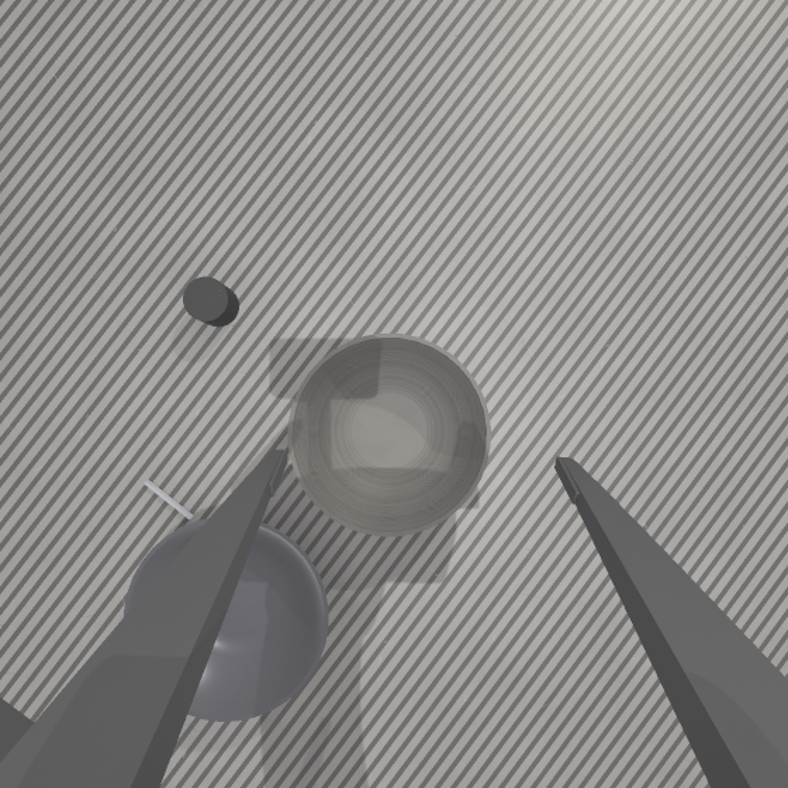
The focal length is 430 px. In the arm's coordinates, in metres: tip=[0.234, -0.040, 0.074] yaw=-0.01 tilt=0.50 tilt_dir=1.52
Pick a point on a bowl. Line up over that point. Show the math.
Bowl: pixel (389, 435)
Where the gripper would land: (405, 430)
Error right in the image ≈ -0.013 m
Error up in the image ≈ -0.005 m
Image right, in the arm's axes = (cos(yaw), sin(yaw)) = (cos(-0.01), sin(-0.01)) = (1.000, -0.010)
Image up, in the arm's axes = (-sin(yaw), cos(yaw)) = (0.010, 1.000)
Move = error right × image right + error up × image up = -0.013 × (1.000, -0.010) + (-0.005) × (0.010, 1.000) = (-0.013, -0.005) m
New position = tip + move = (0.234, -0.040) + (-0.013, -0.005) = (0.221, -0.045) m
Length of the move = √((-0.013)² + (-0.005)²) = 0.014 m
Lined up before the move (within 0.02 m)? 0.014 < 0.02, so yes
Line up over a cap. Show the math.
Cap: pixel (210, 301)
Where the gripper would land: (405, 430)
Error right in the image ≈ -0.146 m
Error up in the image ≈ 0.091 m
Image right, in the arm's axes = (cos(yaw), sin(yaw)) = (cos(-0.01), sin(-0.01)) = (1.000, -0.010)
Image up, in the arm's axes = (-sin(yaw), cos(yaw)) = (0.010, 1.000)
Move = error right × image right + error up × image up = -0.146 × (1.000, -0.010) + 0.091 × (0.010, 1.000) = (-0.145, 0.092) m
New position = tip + move = (0.234, -0.040) + (-0.145, 0.092) = (0.089, 0.052) m
Length of the move = √((-0.145)² + 0.092²) = 0.172 m
Lined up before the move (within 0.02 m)? 0.172 ≥ 0.02, so no
